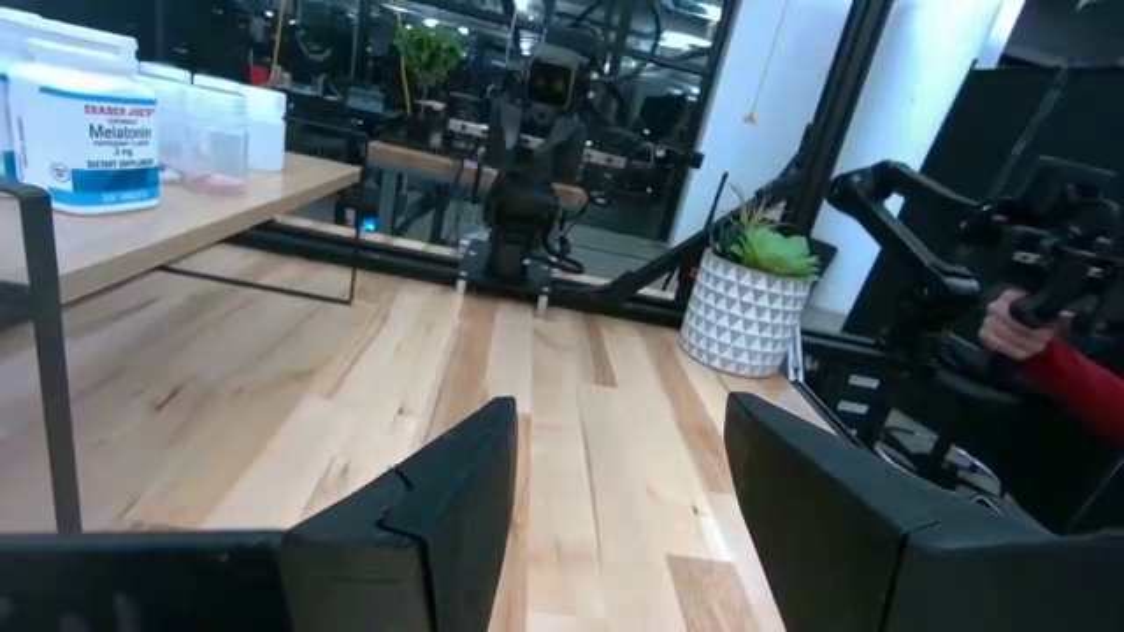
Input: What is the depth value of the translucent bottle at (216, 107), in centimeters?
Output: 34.4 centimeters
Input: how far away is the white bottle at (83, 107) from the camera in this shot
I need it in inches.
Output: 10.0 inches
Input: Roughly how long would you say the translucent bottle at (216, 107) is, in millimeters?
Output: 62 millimeters
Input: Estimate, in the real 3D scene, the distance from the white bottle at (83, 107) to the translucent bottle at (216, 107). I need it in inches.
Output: 3.8 inches
